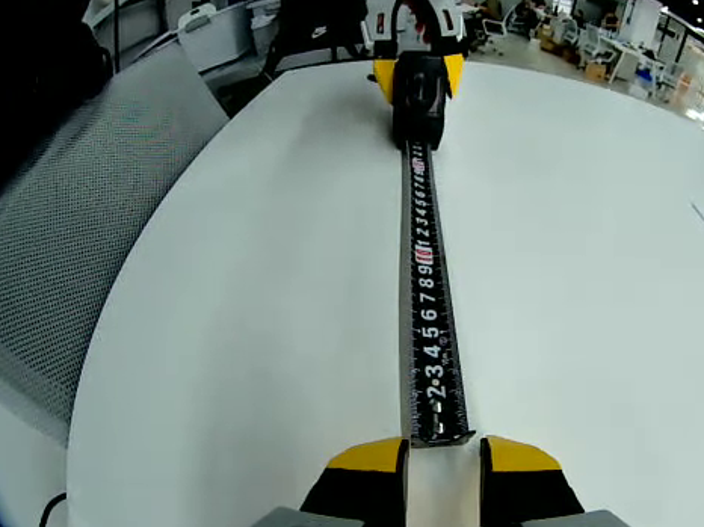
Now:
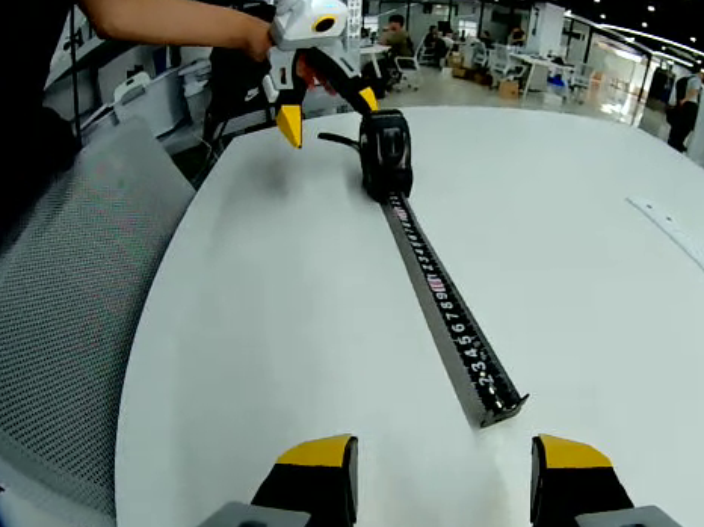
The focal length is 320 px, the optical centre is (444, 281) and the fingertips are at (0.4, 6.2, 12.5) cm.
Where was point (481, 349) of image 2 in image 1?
[445, 349]
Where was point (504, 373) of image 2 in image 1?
[460, 391]
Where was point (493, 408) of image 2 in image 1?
[432, 430]
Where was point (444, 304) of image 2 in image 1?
[424, 281]
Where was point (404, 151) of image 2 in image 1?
[435, 98]
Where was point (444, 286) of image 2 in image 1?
[434, 258]
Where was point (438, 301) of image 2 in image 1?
[418, 276]
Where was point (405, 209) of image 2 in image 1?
[425, 161]
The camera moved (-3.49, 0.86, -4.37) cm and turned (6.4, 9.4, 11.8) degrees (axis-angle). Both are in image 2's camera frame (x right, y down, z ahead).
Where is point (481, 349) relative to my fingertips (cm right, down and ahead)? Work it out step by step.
Same point in image 1: (445, 349)
Lens distortion: small
With the camera's turn undone = (445, 349) rotated by (-6.4, -9.4, -11.8) degrees = (410, 392)
Disparity in x = 410 - 481 = -71 px
Pixels from centre = 410 - 444 = -34 px
Depth = (focal length · move right - pixels from centre · move ahead) / disparity = (320 · (-3.49) - (-34) · (-4.37)) / (-71) = (-1116.8 - 148.58) / (-71) = -1265.38 / (-71) = 17.8 cm
Right of the camera = (x - centre x) · depth / focal length = (481 - 444) · 17.8 / 320 = 2.1 cm
Down from the camera = (y - centre y) · depth / focal length = (349 - 281) · 17.8 / 320 = 3.8 cm
Offset = (right, down, depth) - fingertips = (2.1, 3.8, 17.8) - (0.4, 6.2, 12.5) = (1.7, -2.4, 5.3) cm
Between the fingers? no
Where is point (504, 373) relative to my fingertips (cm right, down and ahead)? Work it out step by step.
Same point in image 1: (460, 391)
Lens distortion: small
With the camera's turn undone = (460, 391) rotated by (-6.4, -9.4, -11.8) degrees = (434, 432)
Disparity in x = 434 - 504 = -70 px
Pixels from centre = 434 - 444 = -10 px
Depth = (focal length · move right - pixels from centre · move ahead) / disparity = (320 · (-3.49) - (-10) · (-4.37)) / (-70) = (-1116.8 - 43.7) / (-70) = -1160.5 / (-70) = 16.6 cm
Right of the camera ≈ 3.2 cm
Down from the camera ≈ 5.0 cm
Offset = (right, down, depth) - fingertips = (3.2, 5.0, 16.6) - (0.4, 6.2, 12.5) = (2.8, -1.2, 4.1) cm
Between the fingers? no
